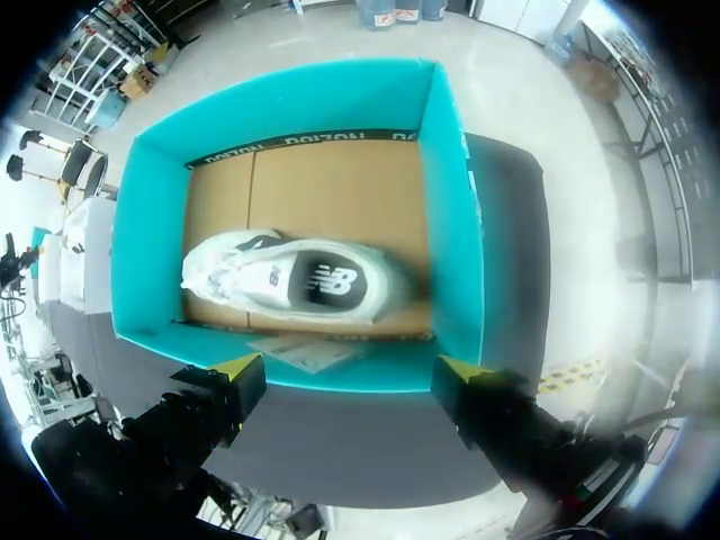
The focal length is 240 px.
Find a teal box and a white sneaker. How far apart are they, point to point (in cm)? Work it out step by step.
Teal box: at (398, 95), depth: about 20.3 cm
White sneaker: at (311, 280), depth: about 25.4 cm
Difference across the image: about 22.4 cm
Depth difference = 25.4 - 20.3 = 5.1 cm
Straight-line distance = sqrt(difference across the image^2 + depth difference^2) = sqrt(22.4^2 + 5.1^2) = 23.0 cm
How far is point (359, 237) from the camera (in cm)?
30.3
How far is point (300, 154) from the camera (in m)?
0.31
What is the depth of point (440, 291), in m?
0.25
